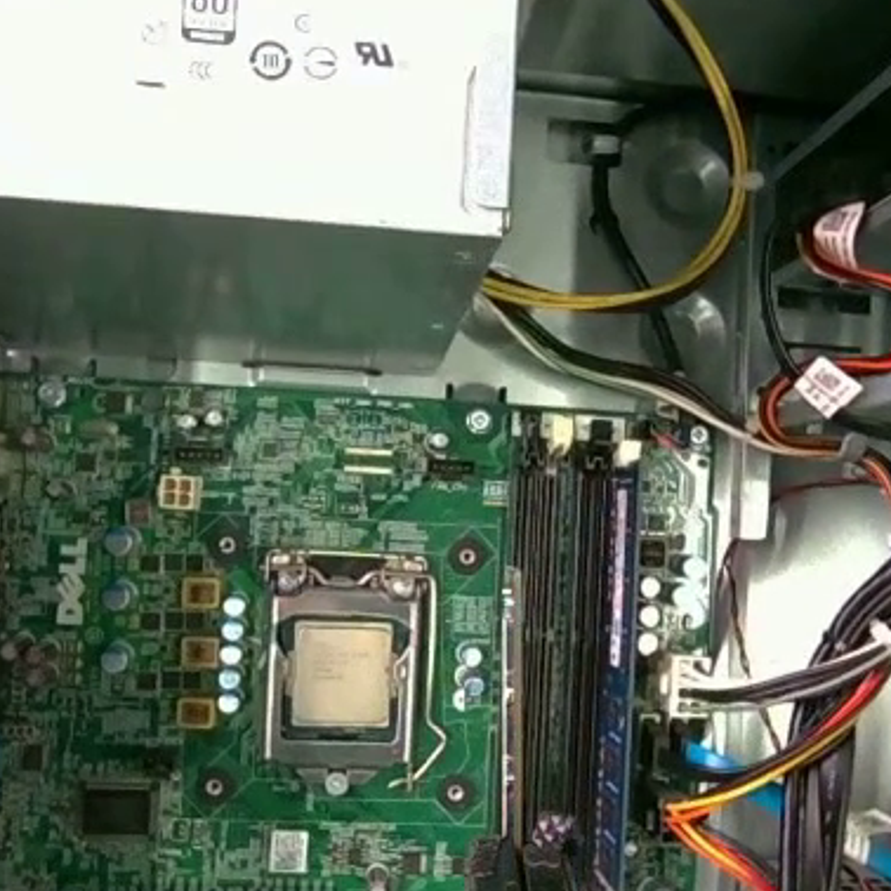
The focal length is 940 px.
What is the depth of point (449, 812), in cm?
29.6
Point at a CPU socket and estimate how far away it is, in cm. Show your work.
Pixel: (352, 616)
Edges: (350, 555), (350, 781)
Span in the image = 781 - 555 = 226 px
Real span ~ 7.1 cm
Distance = focal length * real span / span in the image = 940 * 7.1 / 226 = 29.5 cm
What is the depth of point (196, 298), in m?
0.21
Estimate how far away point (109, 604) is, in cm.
28.0
